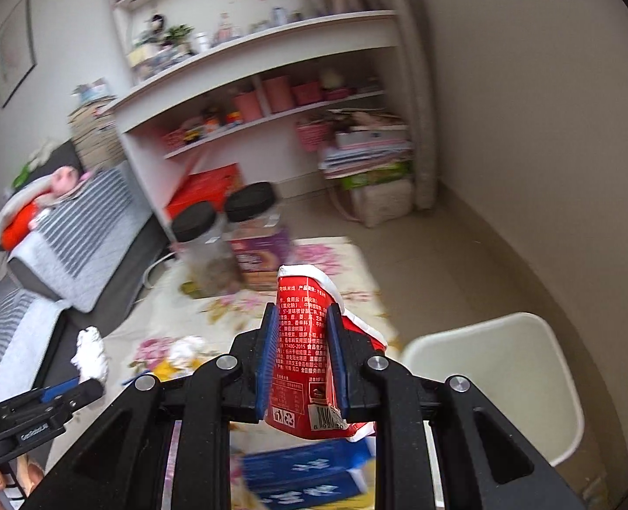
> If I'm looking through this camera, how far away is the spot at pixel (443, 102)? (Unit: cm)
Looks like 74.5 cm.
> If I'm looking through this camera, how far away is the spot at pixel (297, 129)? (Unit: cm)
Looks like 102.0 cm.
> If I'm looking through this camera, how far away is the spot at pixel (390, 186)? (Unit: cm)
Looks like 90.0 cm.
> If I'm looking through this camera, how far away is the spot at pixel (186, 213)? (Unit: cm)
Looks like 43.5 cm.
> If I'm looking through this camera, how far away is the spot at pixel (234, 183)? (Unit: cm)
Looks like 107.8 cm.
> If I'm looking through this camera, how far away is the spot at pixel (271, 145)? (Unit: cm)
Looks like 120.1 cm.
